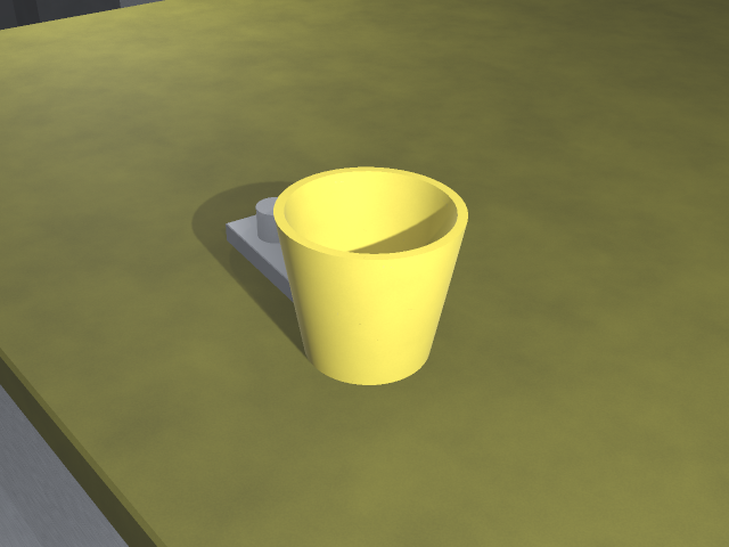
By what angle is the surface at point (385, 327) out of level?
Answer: around 81°
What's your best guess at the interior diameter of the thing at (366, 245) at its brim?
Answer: around 7.5cm
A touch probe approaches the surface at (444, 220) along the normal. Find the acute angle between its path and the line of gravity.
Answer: around 81°
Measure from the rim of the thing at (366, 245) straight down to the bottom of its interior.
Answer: around 6.9cm
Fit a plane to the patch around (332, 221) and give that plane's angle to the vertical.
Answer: around 9°
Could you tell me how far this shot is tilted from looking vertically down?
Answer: around 57°
